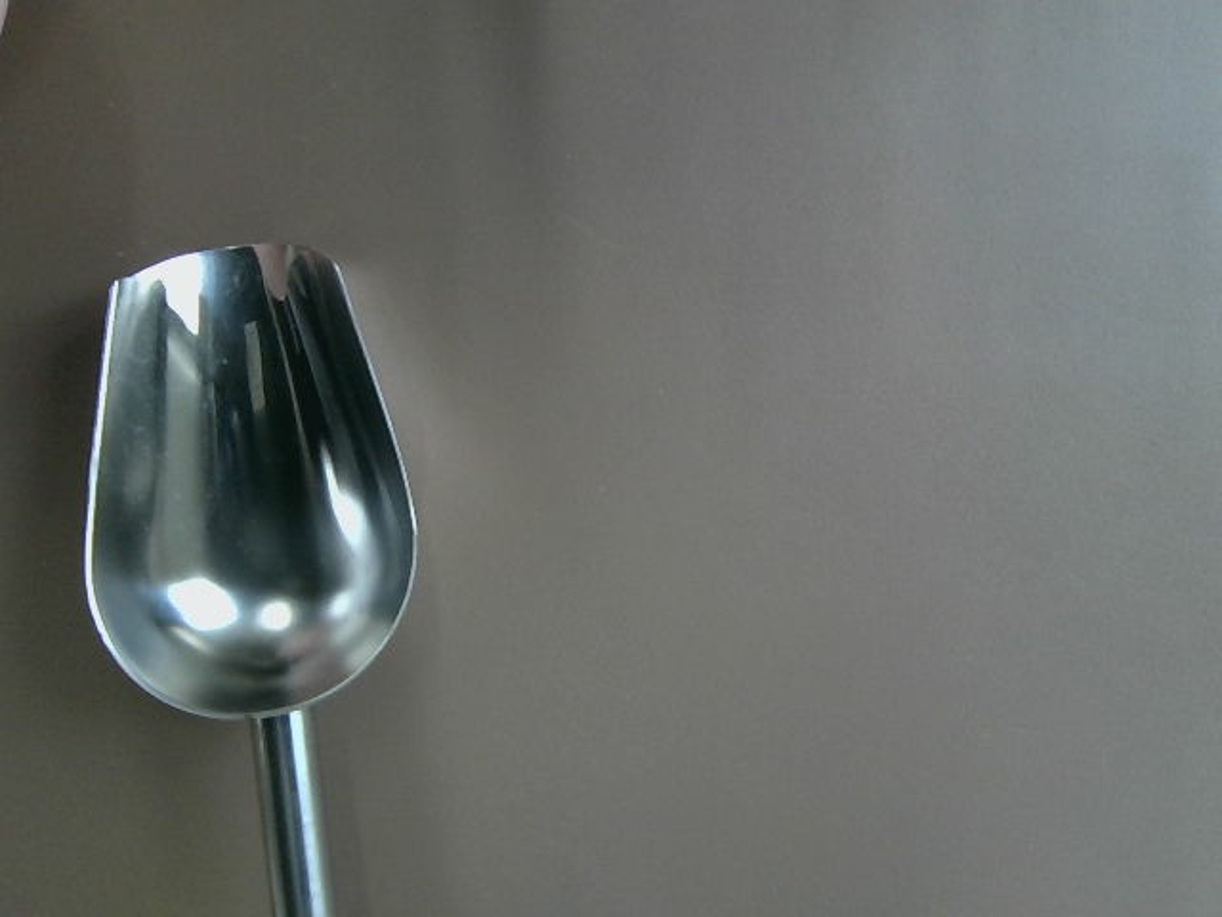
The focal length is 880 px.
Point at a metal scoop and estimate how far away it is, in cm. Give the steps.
Pixel: (251, 480)
Edge pixels: (86, 580), (411, 580)
Size in pixels = 411 − 86 = 325 px
Physical size ≈ 9.5 cm
Distance = focal length × physical size ÷ size in pixels = 880 × 9.5 ÷ 325 = 25.7 cm
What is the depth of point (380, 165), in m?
0.291
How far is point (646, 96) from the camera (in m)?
0.295
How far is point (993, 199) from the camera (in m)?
0.308
